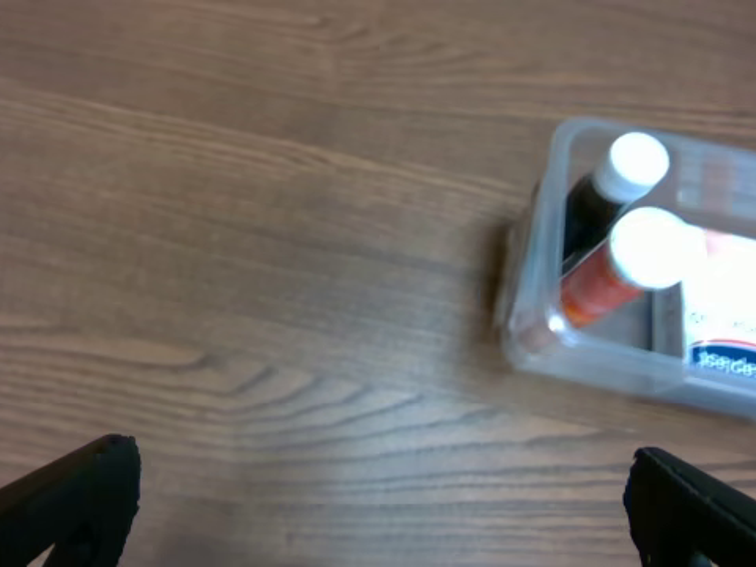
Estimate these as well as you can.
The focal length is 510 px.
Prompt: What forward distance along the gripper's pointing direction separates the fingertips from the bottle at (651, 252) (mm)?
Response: Still 120 millimetres.

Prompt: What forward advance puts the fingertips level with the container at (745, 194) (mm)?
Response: Approximately 225 millimetres.

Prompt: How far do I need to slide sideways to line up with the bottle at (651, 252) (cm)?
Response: Estimate: 10.9 centimetres right.

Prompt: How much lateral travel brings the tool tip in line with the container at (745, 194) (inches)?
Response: It's 8.6 inches right.

